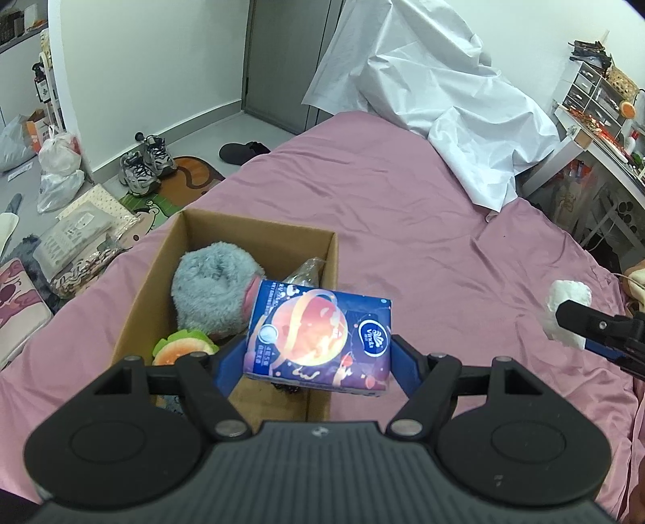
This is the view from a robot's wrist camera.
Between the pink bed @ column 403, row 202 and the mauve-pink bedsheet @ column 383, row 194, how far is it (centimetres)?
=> 3.5 centimetres
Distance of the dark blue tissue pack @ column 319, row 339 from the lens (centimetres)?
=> 13.6 centimetres
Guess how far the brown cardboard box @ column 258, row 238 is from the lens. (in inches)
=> 11.1 inches
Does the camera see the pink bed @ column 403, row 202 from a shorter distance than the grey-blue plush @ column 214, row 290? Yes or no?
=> no
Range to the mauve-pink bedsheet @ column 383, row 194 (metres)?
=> 0.470 metres
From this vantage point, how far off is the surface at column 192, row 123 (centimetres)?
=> 127.6 centimetres
